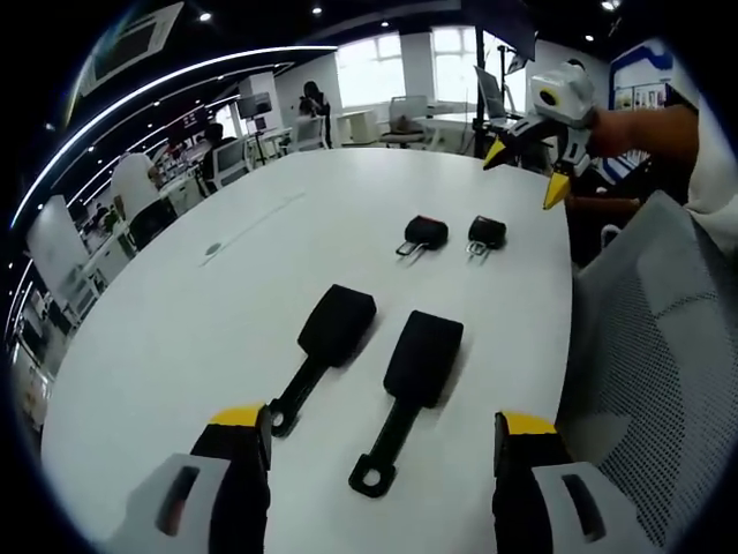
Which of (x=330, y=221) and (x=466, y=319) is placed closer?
(x=466, y=319)

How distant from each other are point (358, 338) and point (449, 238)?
0.657 feet

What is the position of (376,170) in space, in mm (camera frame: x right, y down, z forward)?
(-9, -320, 567)

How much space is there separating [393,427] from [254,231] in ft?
1.376

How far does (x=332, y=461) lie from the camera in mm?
156

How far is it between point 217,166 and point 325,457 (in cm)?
250.8

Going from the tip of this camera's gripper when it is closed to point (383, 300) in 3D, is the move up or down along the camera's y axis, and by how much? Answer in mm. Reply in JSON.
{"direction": "up", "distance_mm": 53}

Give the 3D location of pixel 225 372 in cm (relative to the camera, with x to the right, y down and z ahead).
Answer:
(-16.5, 8.2, 21.4)

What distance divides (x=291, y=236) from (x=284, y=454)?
32.8cm

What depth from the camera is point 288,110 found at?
3570 mm

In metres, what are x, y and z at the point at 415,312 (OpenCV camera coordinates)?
(0.031, 0.015, 0.212)

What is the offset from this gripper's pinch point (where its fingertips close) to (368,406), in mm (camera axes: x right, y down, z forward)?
(-13, 33, 71)

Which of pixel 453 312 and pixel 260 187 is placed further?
pixel 260 187

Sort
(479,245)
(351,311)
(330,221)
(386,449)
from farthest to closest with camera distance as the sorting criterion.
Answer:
(330,221) > (479,245) > (351,311) > (386,449)

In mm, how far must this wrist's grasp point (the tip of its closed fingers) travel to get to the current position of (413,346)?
80

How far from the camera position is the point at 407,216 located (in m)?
0.384

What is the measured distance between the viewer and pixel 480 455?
0.147 m

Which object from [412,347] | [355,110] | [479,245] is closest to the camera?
[412,347]

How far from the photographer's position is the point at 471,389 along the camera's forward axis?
18.6 cm

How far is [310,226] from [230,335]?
0.227m

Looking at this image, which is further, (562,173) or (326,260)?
(326,260)

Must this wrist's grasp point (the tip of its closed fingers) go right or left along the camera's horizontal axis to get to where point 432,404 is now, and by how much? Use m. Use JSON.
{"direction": "right", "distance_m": 0.038}

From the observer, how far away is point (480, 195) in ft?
1.396

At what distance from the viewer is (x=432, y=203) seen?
0.410 m

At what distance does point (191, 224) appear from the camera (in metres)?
0.533

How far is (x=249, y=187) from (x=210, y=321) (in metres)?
0.569

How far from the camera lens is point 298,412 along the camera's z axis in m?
0.185
